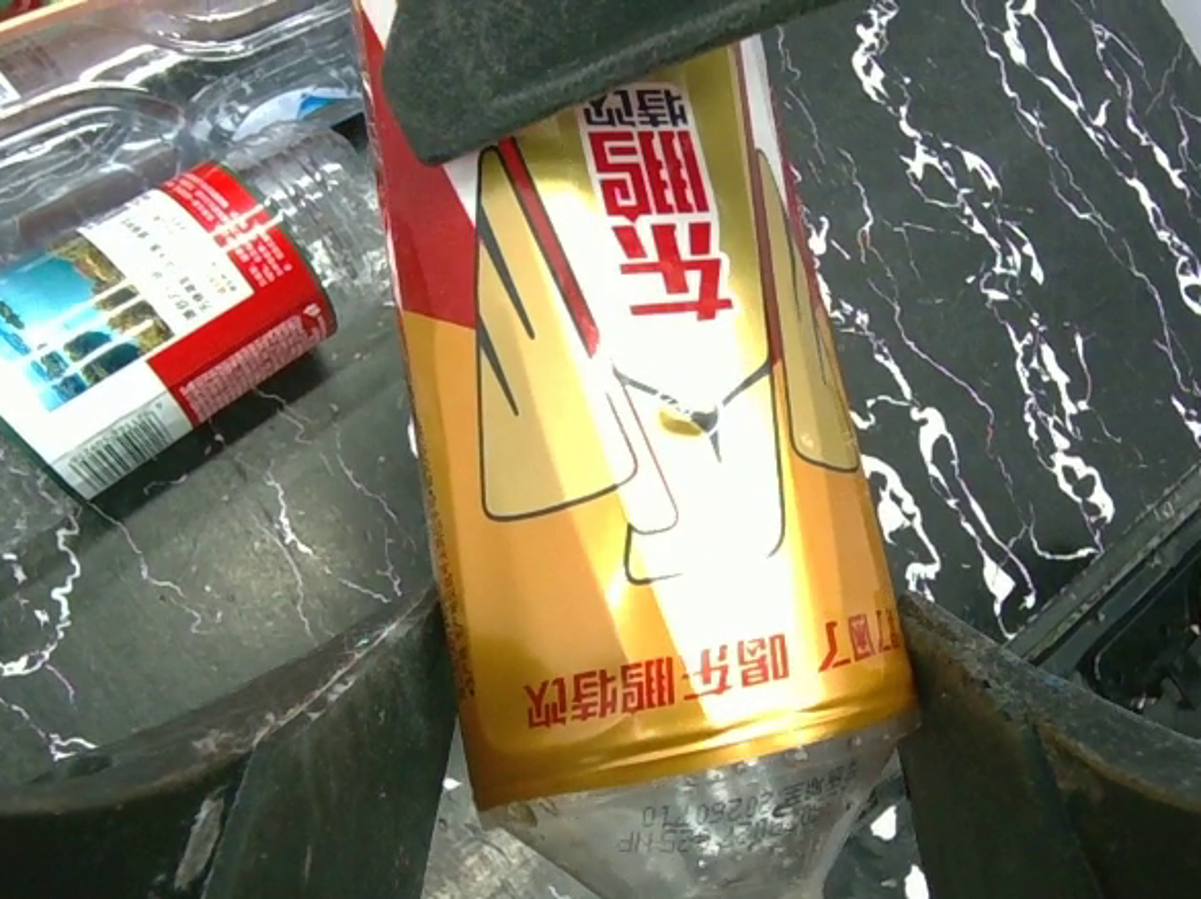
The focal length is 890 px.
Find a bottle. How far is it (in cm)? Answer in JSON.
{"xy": [11, 400], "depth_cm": 22.3}
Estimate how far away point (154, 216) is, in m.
0.247
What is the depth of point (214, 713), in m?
0.093
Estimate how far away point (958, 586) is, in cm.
39.6
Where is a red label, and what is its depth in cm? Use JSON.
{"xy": [216, 363], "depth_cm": 25.4}
